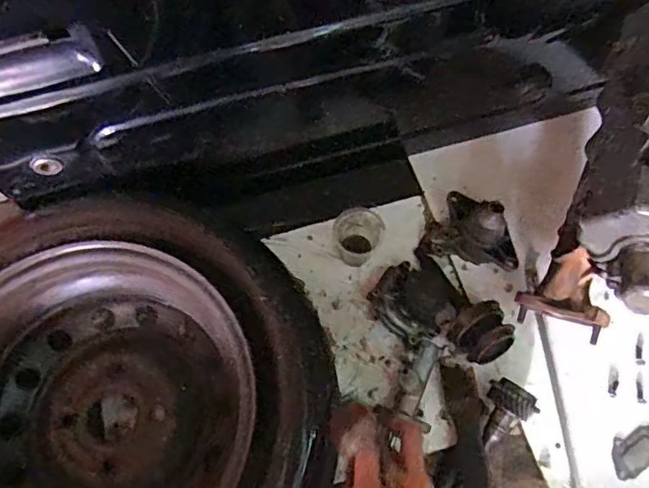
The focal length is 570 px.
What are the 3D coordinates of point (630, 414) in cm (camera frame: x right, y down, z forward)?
(40.3, 22.4, 74.5)

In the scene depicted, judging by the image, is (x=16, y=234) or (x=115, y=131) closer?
(x=115, y=131)

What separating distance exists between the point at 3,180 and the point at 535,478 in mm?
748

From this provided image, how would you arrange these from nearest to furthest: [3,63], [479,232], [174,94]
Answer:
[3,63] < [174,94] < [479,232]

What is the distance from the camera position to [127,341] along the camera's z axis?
0.735m

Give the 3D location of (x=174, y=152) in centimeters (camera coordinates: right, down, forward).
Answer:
(-19.2, -11.7, 72.4)

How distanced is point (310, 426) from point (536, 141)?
0.563 metres

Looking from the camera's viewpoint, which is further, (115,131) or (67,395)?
(67,395)

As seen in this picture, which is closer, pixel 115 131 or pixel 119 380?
pixel 115 131

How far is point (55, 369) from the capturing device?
0.723 m

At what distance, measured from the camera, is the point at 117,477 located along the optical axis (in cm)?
67.7

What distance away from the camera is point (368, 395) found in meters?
0.761

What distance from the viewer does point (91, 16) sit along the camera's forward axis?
509 mm

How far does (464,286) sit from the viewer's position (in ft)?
2.659

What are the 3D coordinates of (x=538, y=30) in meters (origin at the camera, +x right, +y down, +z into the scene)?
(0.264, -0.263, 0.697)

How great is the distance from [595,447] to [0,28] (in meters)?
0.813

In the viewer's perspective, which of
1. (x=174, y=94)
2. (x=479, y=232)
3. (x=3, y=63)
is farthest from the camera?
(x=479, y=232)

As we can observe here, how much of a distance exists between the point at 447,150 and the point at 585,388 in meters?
0.403

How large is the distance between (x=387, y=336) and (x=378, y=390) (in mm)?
77

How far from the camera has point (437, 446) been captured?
0.730 metres

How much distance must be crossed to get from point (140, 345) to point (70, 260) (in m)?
0.142

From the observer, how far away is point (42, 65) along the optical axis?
0.539 metres

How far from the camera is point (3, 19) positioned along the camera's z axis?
1.587ft
